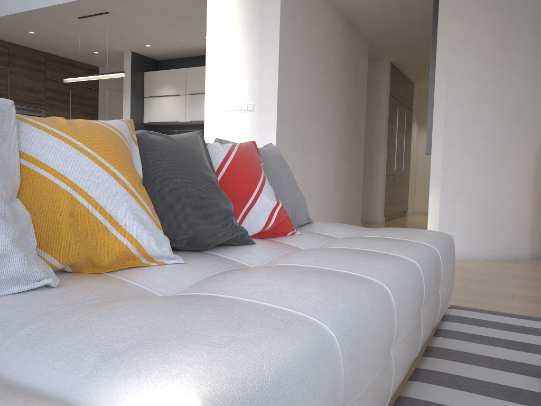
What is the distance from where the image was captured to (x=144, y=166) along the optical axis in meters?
1.40

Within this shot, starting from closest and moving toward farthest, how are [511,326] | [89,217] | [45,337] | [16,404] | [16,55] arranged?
[16,404]
[45,337]
[89,217]
[511,326]
[16,55]

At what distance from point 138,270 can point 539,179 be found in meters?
4.16

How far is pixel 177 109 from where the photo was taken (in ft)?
23.2

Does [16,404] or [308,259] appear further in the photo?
[308,259]

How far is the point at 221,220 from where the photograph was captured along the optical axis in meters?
1.52

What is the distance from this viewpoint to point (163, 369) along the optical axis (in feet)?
1.94

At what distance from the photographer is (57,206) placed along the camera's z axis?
1051 mm

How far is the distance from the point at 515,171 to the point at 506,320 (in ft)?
7.57

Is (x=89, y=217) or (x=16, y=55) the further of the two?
(x=16, y=55)

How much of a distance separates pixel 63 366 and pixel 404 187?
27.5ft

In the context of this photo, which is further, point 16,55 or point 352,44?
point 16,55

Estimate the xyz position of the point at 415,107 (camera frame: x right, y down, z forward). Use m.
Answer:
(2.79, -1.85, 9.02)

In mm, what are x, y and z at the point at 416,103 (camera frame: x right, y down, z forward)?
(2810, -1922, 9044)

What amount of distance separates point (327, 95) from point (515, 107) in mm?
1791

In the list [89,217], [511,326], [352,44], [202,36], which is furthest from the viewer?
[202,36]

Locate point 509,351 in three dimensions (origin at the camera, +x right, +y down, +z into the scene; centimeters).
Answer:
(95, 59, 186)

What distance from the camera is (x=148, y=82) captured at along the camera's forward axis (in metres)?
7.32

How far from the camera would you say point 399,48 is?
21.3 feet

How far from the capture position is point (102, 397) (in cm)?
58

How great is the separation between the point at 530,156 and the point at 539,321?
2.40 m

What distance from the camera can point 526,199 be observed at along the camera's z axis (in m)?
4.22

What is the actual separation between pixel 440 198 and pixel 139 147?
311 centimetres
